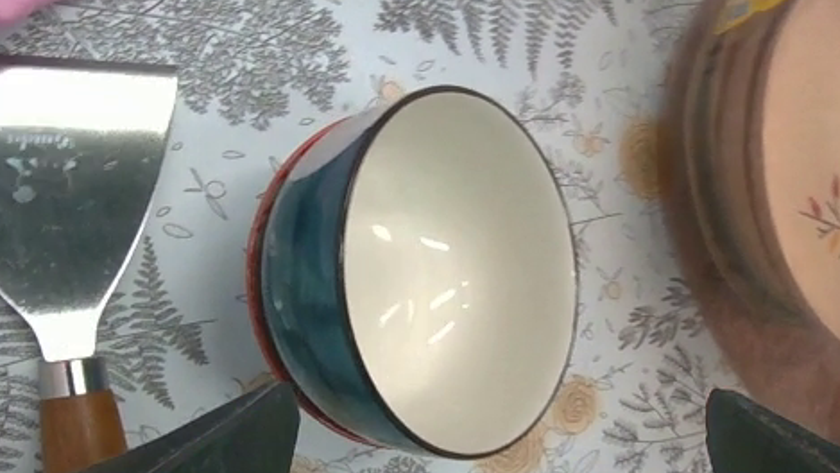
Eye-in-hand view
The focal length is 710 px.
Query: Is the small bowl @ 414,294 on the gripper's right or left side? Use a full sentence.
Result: Relative to the end effector, the small bowl @ 414,294 falls on the left.
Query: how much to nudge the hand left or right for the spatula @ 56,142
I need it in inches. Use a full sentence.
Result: The left/right gap between the gripper fingers and the spatula @ 56,142 measures 5.8 in left.
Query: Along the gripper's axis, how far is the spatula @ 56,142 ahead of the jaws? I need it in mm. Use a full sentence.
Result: The approach-axis offset between the TCP and the spatula @ 56,142 is 107 mm.
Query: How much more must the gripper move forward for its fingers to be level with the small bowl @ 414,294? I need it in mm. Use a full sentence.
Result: The approach-axis offset between the TCP and the small bowl @ 414,294 is 81 mm.
